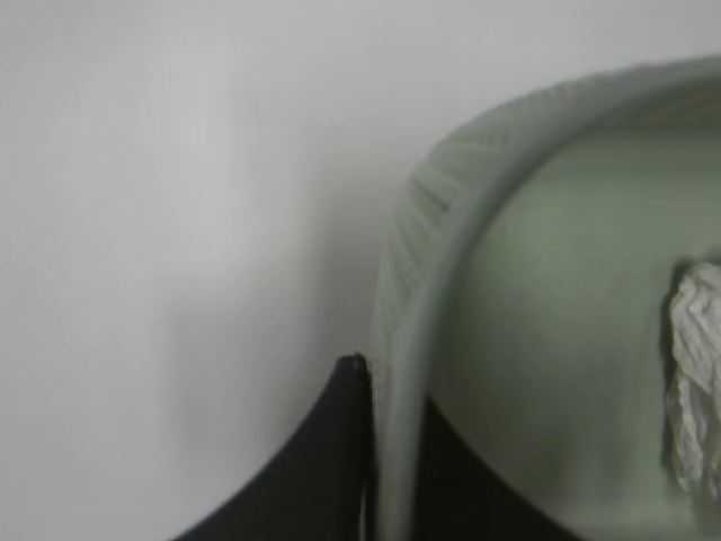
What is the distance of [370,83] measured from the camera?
0.195m

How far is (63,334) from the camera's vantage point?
195mm

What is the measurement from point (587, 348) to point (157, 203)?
0.503ft

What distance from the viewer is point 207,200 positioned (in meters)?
0.194

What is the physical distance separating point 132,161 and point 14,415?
0.099 meters

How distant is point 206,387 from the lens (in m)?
0.203

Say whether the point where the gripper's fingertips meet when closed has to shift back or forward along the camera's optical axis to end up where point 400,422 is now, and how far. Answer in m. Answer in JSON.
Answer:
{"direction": "back", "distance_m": 0.030}

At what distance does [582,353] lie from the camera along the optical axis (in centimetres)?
18.3

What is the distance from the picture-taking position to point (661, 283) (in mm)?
183

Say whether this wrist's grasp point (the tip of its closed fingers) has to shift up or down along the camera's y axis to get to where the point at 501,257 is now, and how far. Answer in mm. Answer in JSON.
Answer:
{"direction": "up", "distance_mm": 32}

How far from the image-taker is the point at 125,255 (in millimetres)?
194

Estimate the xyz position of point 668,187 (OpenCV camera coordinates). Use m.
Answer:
(0.098, -0.022, 0.179)

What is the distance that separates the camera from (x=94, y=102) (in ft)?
0.609

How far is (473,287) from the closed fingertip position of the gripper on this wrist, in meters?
0.068

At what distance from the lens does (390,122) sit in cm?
19.8

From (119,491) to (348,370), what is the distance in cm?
14.3

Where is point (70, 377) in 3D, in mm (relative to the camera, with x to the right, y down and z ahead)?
(-104, 43, 197)

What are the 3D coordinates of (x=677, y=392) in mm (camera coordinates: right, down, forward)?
(106, 46, 188)

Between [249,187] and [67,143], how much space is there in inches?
2.40

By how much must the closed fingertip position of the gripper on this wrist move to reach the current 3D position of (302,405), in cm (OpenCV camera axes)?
(-2.5, 2.4, 8.8)

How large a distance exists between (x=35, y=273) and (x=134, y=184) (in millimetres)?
45

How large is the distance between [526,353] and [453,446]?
10.5 cm
